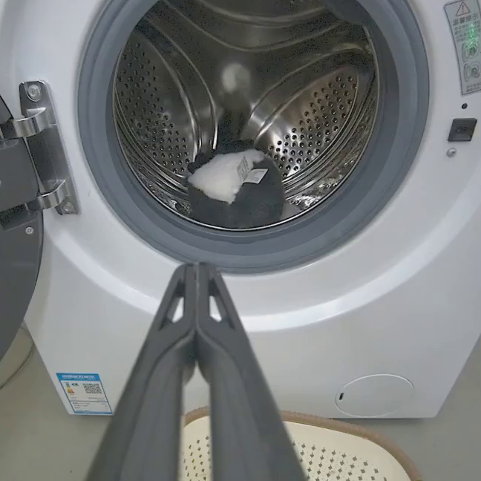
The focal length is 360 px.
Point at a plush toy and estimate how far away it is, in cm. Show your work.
Pixel: (237, 189)
Endpoints: (187, 183), (282, 183)
Size in the image = 282 - 187 = 95 px
True size: about 13.5 cm
Distance = focal length * true size / size in the image = 360 * 13.5 / 95 = 51.2 cm
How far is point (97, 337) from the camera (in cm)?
50.7
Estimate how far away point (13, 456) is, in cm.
60.5
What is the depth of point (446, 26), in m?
0.30
